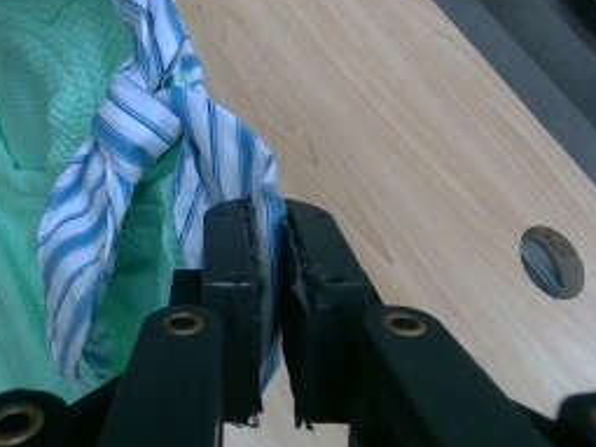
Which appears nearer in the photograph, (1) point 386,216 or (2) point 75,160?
(2) point 75,160

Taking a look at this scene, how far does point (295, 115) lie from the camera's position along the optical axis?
317mm

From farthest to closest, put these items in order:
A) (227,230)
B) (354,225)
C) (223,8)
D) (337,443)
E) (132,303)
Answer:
(223,8), (354,225), (337,443), (132,303), (227,230)

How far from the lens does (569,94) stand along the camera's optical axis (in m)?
1.36

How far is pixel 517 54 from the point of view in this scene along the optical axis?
1.35 meters

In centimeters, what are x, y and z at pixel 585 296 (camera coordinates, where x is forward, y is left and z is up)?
(35.1, -17.9, -4.5)

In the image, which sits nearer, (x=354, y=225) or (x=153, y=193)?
(x=153, y=193)

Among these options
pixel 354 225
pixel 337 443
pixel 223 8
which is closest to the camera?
pixel 337 443

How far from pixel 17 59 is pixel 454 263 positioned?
26.3 centimetres

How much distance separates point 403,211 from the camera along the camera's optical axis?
0.32m

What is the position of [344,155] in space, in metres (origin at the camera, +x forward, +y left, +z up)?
(0.320, -0.028, 0.042)

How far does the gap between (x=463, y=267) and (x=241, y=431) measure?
166 millimetres

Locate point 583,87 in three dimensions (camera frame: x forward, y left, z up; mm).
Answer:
(1396, -714, 346)

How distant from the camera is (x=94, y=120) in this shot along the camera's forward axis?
96 millimetres

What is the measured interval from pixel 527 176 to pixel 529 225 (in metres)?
0.04

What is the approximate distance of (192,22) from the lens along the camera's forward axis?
315 millimetres

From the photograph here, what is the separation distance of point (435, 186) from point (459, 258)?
48mm

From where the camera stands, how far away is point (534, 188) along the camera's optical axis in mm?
371

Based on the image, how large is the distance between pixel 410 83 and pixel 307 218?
0.30 meters

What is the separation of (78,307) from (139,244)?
0.083 feet

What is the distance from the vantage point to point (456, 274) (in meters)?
0.32

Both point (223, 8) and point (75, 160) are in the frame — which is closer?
point (75, 160)

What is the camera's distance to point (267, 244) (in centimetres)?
9.2
